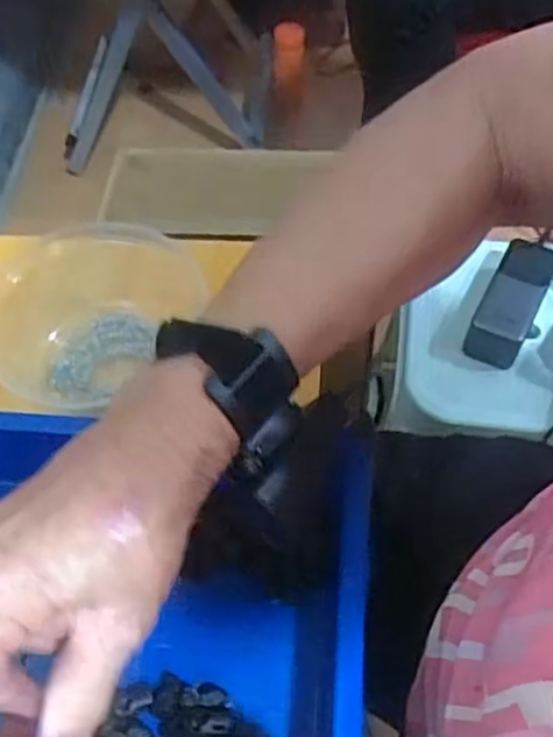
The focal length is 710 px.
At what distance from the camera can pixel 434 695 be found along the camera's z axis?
1.179 ft

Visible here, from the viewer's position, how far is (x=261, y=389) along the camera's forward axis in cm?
28.0

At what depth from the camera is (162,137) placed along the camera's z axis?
1.457 metres

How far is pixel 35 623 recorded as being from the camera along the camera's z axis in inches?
9.09

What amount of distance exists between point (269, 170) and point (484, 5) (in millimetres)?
310

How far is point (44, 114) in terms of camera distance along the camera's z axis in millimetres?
1452

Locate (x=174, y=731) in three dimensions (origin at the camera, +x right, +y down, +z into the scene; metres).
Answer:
(-0.050, 0.177, 0.323)

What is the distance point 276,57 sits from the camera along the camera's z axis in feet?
4.628

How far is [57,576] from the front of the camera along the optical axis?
233mm

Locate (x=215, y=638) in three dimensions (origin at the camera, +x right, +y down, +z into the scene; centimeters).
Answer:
(-3.3, 14.3, 35.7)

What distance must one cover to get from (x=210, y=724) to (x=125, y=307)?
0.274 metres

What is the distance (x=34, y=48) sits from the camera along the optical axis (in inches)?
56.80

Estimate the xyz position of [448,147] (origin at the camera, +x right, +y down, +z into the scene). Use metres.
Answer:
(0.067, -0.086, 0.303)

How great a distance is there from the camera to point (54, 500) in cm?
24.9
